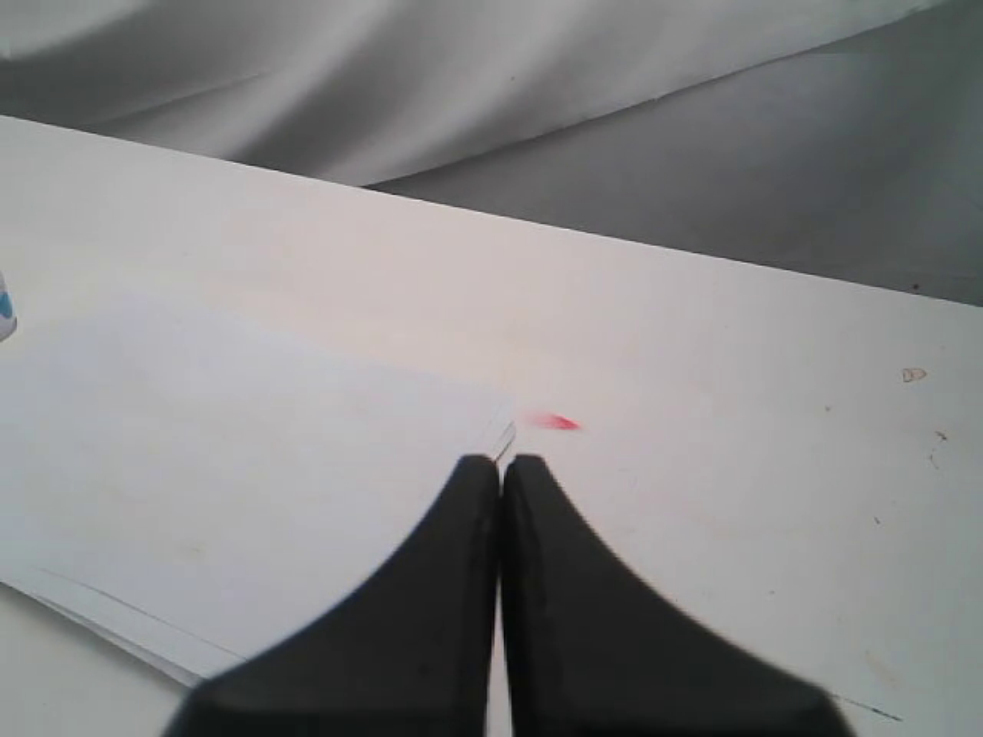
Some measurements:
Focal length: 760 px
To center on the paper at pixel column 231, row 461, the arm must translate left.
The axial distance from the jaws to the paper at pixel column 231, row 461 is 283 mm.
